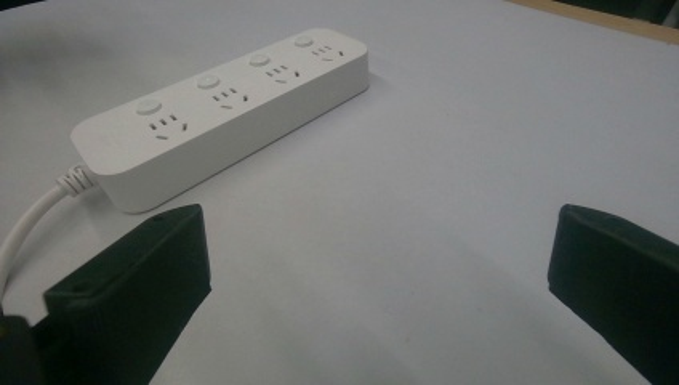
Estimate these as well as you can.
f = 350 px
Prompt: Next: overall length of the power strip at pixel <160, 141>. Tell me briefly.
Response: Best guess, 19.4 cm.

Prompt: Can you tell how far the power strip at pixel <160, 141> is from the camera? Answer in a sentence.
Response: It's roughly 19.6 cm from the lens.

